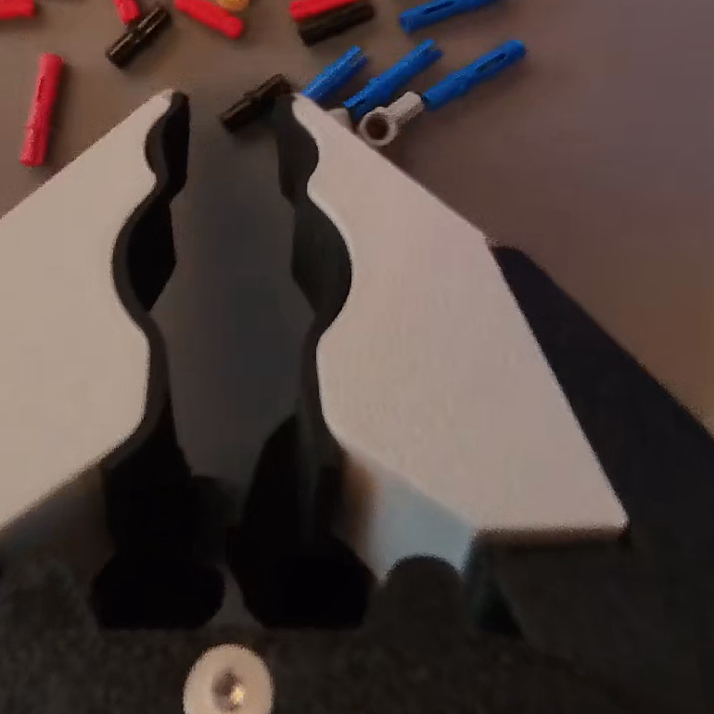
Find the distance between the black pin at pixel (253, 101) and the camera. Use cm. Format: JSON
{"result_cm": 14.5}
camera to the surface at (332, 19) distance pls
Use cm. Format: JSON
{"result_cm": 14.6}
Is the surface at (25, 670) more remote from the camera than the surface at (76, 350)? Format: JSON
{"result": false}
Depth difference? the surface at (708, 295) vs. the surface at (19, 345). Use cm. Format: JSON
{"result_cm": 9.5}
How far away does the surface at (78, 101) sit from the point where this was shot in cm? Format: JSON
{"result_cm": 14.3}
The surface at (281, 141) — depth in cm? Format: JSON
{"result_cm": 12.4}
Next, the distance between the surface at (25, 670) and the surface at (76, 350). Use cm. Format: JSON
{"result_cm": 3.4}
